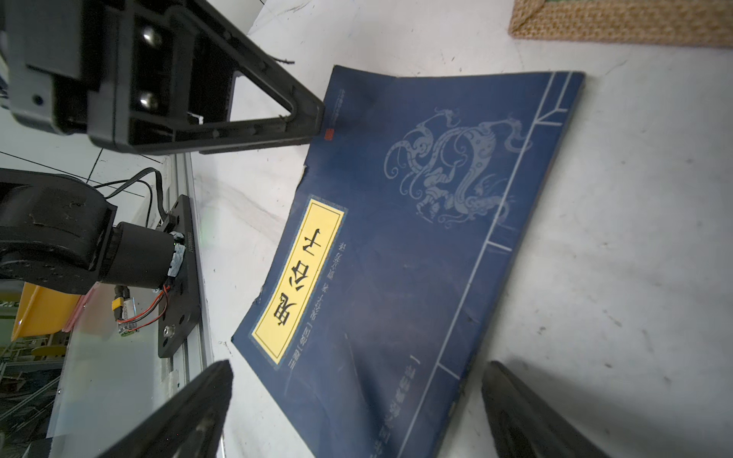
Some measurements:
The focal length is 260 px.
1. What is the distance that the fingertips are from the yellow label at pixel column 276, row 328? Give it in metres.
0.095 metres
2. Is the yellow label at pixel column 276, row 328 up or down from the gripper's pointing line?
down
